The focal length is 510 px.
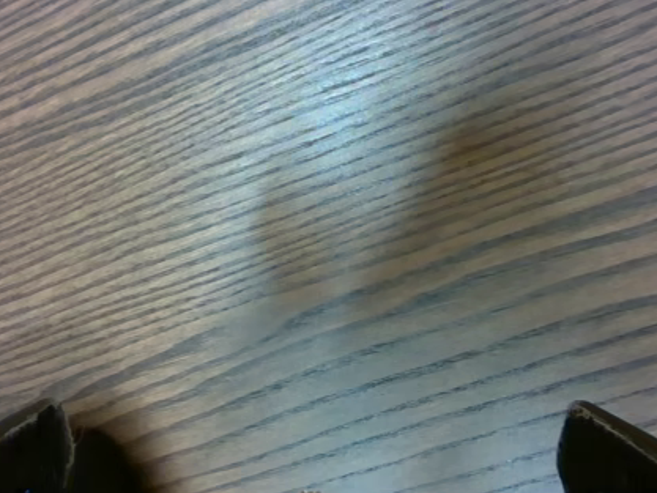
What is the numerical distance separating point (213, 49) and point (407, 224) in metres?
0.08

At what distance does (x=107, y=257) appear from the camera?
0.587 ft

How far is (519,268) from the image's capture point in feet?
0.52

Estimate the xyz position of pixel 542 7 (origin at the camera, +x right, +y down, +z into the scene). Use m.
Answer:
(0.059, -0.066, 0.142)

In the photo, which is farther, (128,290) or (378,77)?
(128,290)

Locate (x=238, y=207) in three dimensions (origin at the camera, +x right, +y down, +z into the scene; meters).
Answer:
(-0.030, -0.013, 0.168)

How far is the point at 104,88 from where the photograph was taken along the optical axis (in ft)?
0.54

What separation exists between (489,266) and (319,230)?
54 millimetres

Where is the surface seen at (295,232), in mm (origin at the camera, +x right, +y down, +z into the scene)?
(-11, -5, 167)

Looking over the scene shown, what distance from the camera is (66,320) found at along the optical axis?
18.8 centimetres

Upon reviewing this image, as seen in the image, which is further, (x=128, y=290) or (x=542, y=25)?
(x=128, y=290)

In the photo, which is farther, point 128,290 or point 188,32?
point 128,290

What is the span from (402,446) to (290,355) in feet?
0.16

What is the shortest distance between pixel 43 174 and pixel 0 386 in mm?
91

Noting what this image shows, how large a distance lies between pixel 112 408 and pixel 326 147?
0.423ft

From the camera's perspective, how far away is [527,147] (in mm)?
151

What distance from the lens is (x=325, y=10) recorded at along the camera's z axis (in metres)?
0.15

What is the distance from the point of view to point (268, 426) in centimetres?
18.5

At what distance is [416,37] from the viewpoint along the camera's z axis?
0.487 ft

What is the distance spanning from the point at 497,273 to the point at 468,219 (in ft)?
0.06

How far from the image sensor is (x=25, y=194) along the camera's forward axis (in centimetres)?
17.8
